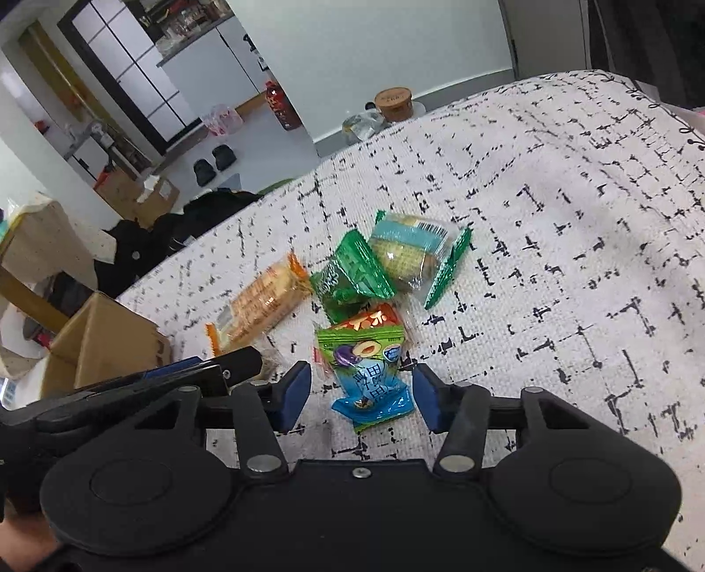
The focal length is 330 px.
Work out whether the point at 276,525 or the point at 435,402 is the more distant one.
point at 435,402
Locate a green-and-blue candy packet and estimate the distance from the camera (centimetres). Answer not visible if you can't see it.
370,379, 17 cm
